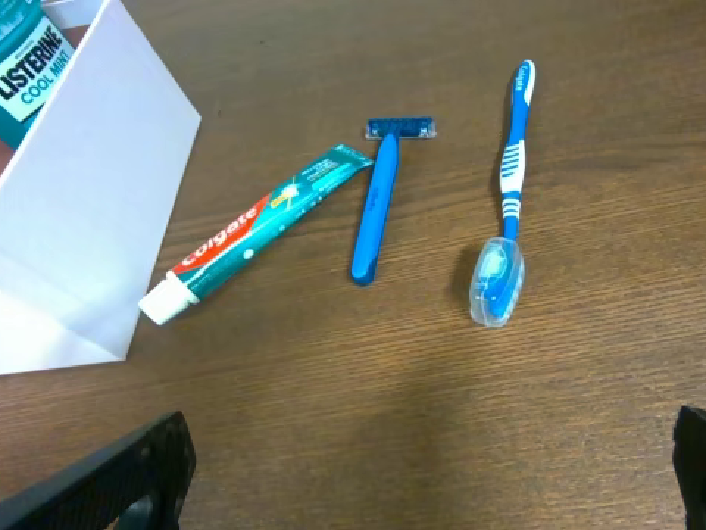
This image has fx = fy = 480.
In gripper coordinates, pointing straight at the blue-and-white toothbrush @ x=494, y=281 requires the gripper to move down.
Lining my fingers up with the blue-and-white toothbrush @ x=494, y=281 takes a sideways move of 3.1 cm right.
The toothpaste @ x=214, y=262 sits 18.7 cm from the gripper's fingertips.
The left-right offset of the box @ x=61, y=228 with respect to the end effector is 16.4 cm left.
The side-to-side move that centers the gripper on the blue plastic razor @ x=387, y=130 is 2.2 cm left.
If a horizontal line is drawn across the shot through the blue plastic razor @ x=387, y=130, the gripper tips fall below it.
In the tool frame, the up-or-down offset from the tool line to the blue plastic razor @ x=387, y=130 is 2.3 cm up.
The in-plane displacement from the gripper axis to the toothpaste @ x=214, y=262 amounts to 10.7 cm left and 3.0 cm down.
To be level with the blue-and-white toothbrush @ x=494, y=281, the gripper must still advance 11.3 cm.
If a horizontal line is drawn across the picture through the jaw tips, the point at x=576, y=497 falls below it.
